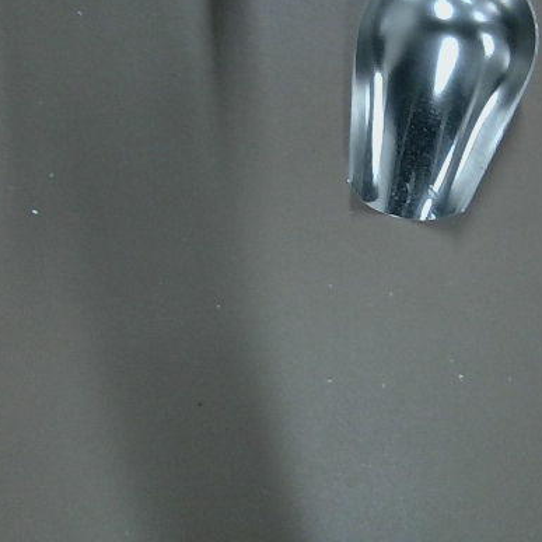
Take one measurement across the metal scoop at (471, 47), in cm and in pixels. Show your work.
Actual span ~ 9.7 cm
Opposite edges: (363, 21), (533, 63)
Span in pixels = sqrt((533 - 363)**2 + (63 - 21)**2) = 175 px
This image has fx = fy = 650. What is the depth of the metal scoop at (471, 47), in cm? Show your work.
Distance = focal length * actual span / span in pixels = 650 * 9.7 / 175 = 36.0 cm
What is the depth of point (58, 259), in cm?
37.8
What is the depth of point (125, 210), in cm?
38.0
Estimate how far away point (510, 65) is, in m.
0.361
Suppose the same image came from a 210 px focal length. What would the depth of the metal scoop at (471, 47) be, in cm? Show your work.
Distance = focal length * actual span / span in pixels = 210 * 9.7 / 175 = 11.6 cm
